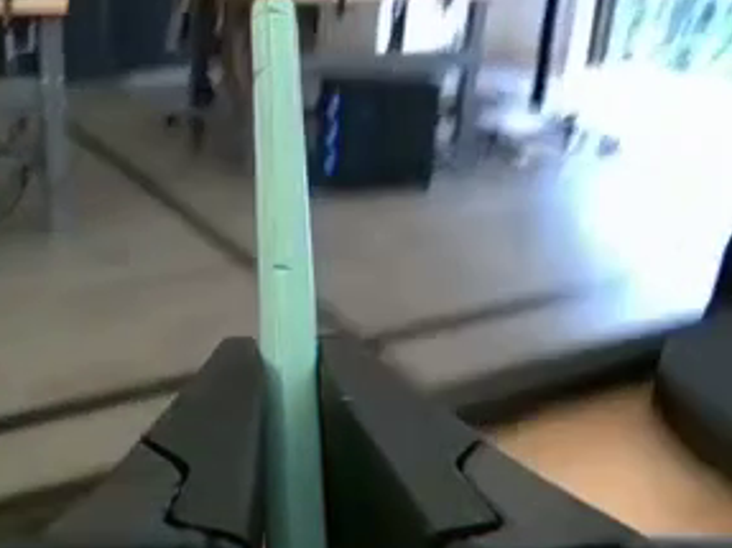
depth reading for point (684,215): 3.54 m
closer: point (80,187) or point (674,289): Point (674,289)
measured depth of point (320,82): 3.33 m
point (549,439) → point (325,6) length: 3.24 m
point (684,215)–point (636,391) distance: 3.30 m
